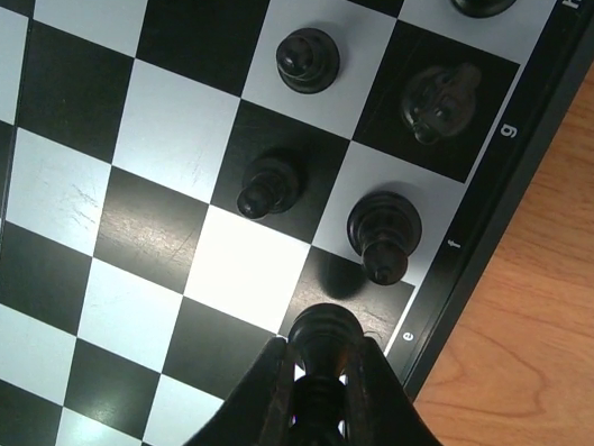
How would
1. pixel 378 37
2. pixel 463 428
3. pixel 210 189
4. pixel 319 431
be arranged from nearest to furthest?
pixel 319 431 < pixel 378 37 < pixel 210 189 < pixel 463 428

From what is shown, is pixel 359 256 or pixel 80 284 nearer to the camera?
pixel 359 256

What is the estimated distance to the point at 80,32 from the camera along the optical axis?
121mm

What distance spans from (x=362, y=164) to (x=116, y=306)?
0.092 m

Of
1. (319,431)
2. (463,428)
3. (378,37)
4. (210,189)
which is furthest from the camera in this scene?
(463,428)

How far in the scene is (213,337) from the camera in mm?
142

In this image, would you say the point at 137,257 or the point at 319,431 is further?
the point at 137,257

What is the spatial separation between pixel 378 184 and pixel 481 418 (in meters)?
0.095

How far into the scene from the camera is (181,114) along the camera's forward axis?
122mm

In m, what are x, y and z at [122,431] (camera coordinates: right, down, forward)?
(-0.062, 0.075, 0.163)

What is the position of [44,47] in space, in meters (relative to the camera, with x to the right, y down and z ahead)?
(-0.071, -0.049, 0.125)

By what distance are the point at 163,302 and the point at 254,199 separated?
0.060 meters

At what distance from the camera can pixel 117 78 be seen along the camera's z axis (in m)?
0.123

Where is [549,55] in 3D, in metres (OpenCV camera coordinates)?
(0.060, -0.040, 0.099)

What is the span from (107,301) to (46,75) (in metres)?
0.071

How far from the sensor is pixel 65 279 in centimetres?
14.7

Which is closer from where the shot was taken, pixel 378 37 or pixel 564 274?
pixel 378 37

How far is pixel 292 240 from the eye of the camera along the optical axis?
127 millimetres

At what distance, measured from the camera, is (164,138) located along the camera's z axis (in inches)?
4.93

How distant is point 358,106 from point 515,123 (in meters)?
0.039

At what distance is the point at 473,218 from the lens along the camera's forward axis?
0.114 metres

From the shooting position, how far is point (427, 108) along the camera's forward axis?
0.083 meters
